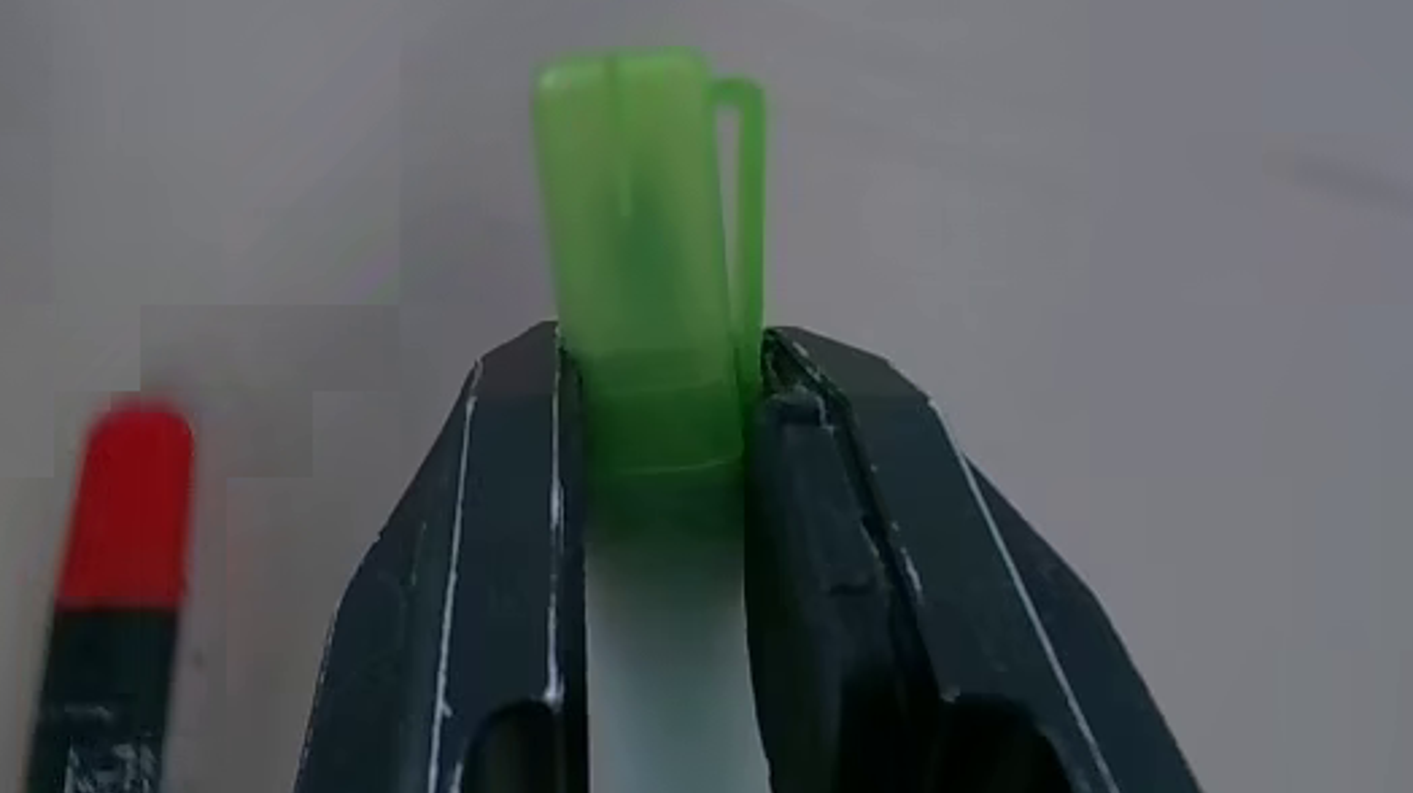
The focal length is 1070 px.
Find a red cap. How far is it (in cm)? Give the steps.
Position in the image: (125, 559)
Opposite edges: (119, 606), (135, 402)
Apparent size = sqrt((135 - 119)^2 + (606 - 402)^2) = 205 px
Actual size ≈ 2.9 cm
Distance = focal length * actual size / apparent size = 1070 * 2.9 / 205 = 15.1 cm
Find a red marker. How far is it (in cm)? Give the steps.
Position in the image: (95, 767)
Opposite edges: (48, 650), (171, 671)
Apparent size = sqrt((171 - 48)^2 + (671 - 650)^2) = 125 px
Actual size ≈ 1.6 cm
Distance = focal length * actual size / apparent size = 1070 * 1.6 / 125 = 13.7 cm
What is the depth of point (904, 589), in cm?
6.1
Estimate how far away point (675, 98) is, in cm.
8.2
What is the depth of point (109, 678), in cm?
14.2
